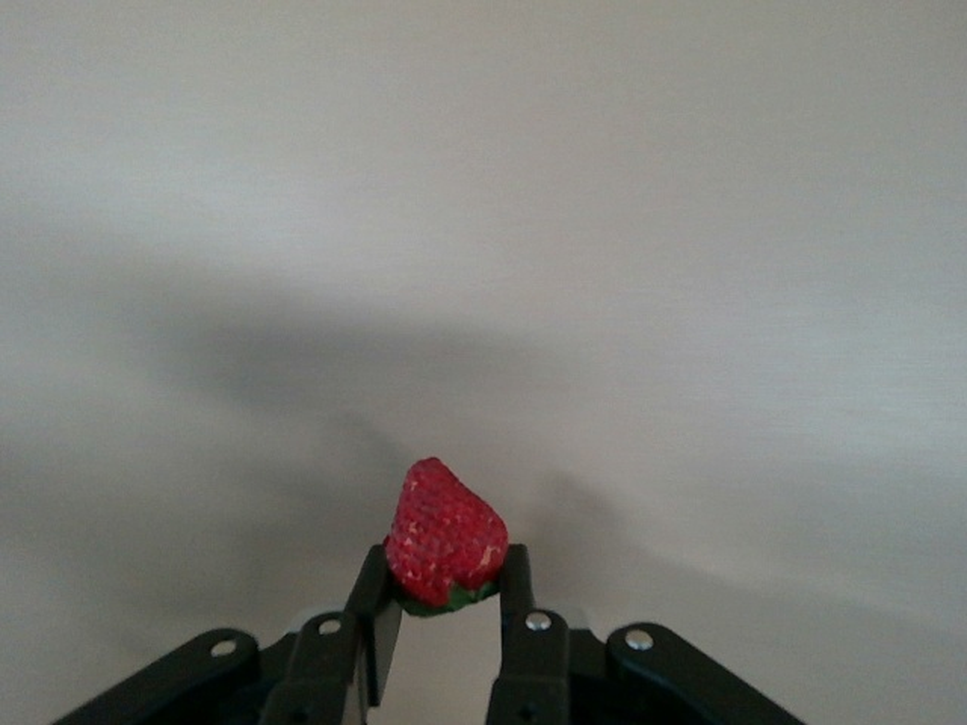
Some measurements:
### Would you mind estimating how wide the strawberry is? I need it in centimetres. Leave out the unit.
2.8

### How far away from the viewer does the strawberry sit? I need it in centimetres. Leave out the unit.
13.5

